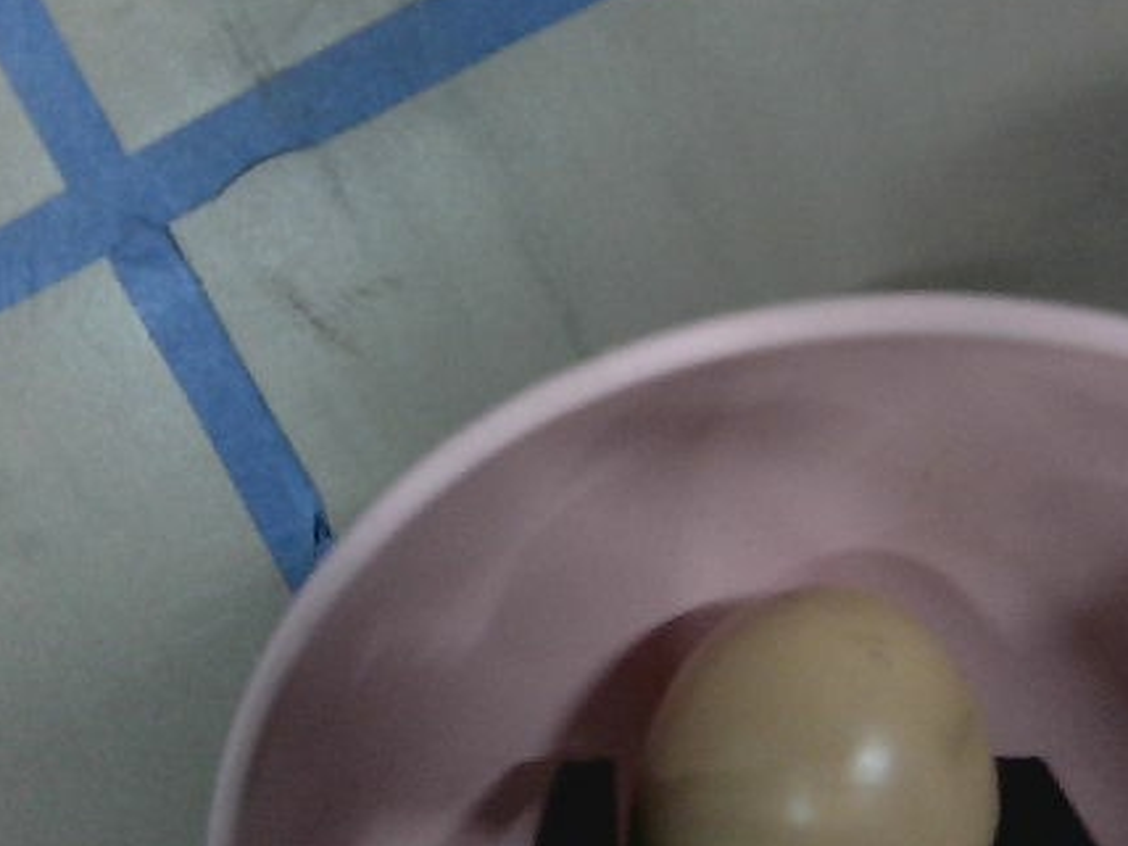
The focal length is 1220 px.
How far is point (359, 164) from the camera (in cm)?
15.9
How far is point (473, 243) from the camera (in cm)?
16.0
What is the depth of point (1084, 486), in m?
0.143
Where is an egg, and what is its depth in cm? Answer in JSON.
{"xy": [813, 815], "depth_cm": 13.0}
